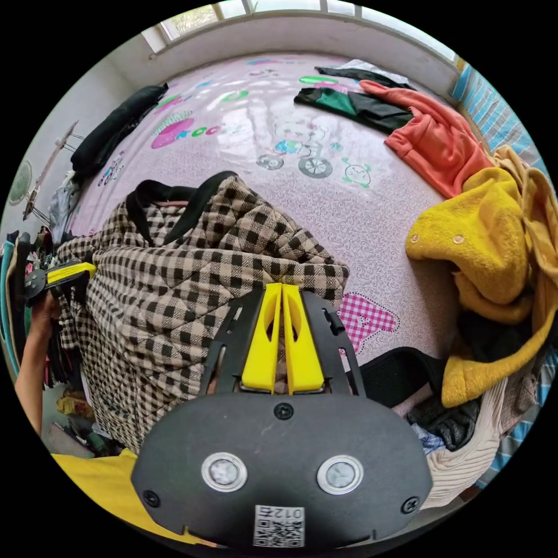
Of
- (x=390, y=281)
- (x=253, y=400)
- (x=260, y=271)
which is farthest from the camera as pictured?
(x=390, y=281)

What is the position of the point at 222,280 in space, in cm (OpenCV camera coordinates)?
(-5.5, -0.4, 15.9)

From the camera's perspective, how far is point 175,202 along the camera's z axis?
23.7 cm

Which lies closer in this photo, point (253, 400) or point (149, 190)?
point (253, 400)

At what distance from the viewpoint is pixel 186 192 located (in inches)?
9.16

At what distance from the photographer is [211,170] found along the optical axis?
250mm

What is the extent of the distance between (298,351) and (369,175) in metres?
0.31

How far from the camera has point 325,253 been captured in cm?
17.2

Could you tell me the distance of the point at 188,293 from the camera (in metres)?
0.16

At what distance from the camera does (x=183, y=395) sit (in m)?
0.15

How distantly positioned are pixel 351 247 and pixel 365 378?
0.597 feet

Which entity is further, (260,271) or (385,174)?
(385,174)

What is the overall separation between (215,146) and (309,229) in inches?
10.95

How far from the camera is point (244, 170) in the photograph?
24.3 centimetres

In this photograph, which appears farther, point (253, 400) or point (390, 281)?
point (390, 281)

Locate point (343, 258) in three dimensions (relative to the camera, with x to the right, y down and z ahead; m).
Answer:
(0.091, -0.035, 0.214)

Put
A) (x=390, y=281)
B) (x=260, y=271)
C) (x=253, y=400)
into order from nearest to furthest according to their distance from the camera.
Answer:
1. (x=253, y=400)
2. (x=260, y=271)
3. (x=390, y=281)

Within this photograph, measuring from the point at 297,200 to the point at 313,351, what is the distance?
222mm

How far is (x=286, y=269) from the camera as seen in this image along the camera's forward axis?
0.507 feet

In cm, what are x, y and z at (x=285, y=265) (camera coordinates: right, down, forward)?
(0.8, -1.8, 15.5)

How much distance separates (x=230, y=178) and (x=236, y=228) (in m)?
0.07

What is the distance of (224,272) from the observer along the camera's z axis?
158 mm

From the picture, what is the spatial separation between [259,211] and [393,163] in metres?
0.30
